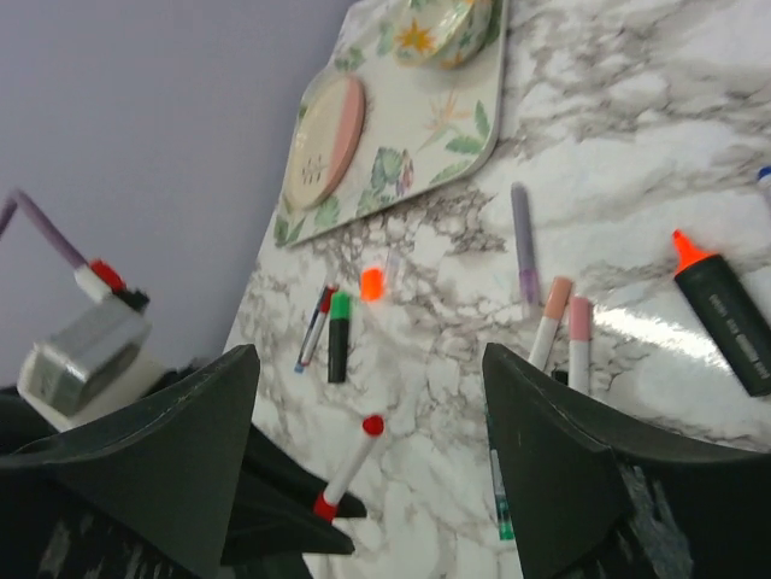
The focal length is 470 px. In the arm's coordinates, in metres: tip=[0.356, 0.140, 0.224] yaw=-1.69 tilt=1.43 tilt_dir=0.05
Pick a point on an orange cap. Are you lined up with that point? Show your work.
Orange cap: at (689, 252)
Where the gripper would land if lowered vertically: (656, 433)
Gap right in the picture ≈ 0.051 m
Gap up in the picture ≈ 0.090 m
Picture right, in the arm's axes = (cos(yaw), sin(yaw)) = (cos(-1.69), sin(-1.69)) = (-0.119, -0.993)
Picture up, in the arm's axes = (-sin(yaw), cos(yaw)) = (0.993, -0.119)
Move = gap right × picture right + gap up × picture up = 0.051 × (-0.119, -0.993) + 0.090 × (0.993, -0.119) = (0.083, -0.061) m
New position = tip + move = (0.356, 0.140) + (0.083, -0.061) = (0.439, 0.079) m
Distance to move = √(0.083² + (-0.061)²) = 0.103 m
Lined up (within 0.02 m)? 0.103 ≥ 0.02, so no
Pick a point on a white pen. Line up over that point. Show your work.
White pen: at (560, 286)
Where the gripper would land if lowered vertically: (656, 433)
Gap right in the picture ≈ -0.034 m
Gap up in the picture ≈ 0.105 m
Picture right, in the arm's axes = (cos(yaw), sin(yaw)) = (cos(-1.69), sin(-1.69)) = (-0.119, -0.993)
Picture up, in the arm's axes = (-sin(yaw), cos(yaw)) = (0.993, -0.119)
Move = gap right × picture right + gap up × picture up = -0.034 × (-0.119, -0.993) + 0.105 × (0.993, -0.119) = (0.108, 0.021) m
New position = tip + move = (0.356, 0.140) + (0.108, 0.021) = (0.464, 0.161) m
Distance to move = √(0.108² + 0.021²) = 0.110 m
Lined up already (within 0.02 m)? 0.110 ≥ 0.02, so no
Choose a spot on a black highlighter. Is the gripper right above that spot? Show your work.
Black highlighter: at (711, 286)
Where the gripper would land if lowered vertically: (656, 433)
Gap right in the picture ≈ 0.055 m
Gap up in the picture ≈ 0.065 m
Picture right, in the arm's axes = (cos(yaw), sin(yaw)) = (cos(-1.69), sin(-1.69)) = (-0.119, -0.993)
Picture up, in the arm's axes = (-sin(yaw), cos(yaw)) = (0.993, -0.119)
Move = gap right × picture right + gap up × picture up = 0.055 × (-0.119, -0.993) + 0.065 × (0.993, -0.119) = (0.058, -0.062) m
New position = tip + move = (0.356, 0.140) + (0.058, -0.062) = (0.414, 0.078) m
Distance to move = √(0.058² + (-0.062)²) = 0.085 m
Lined up (within 0.02 m)? 0.085 ≥ 0.02, so no
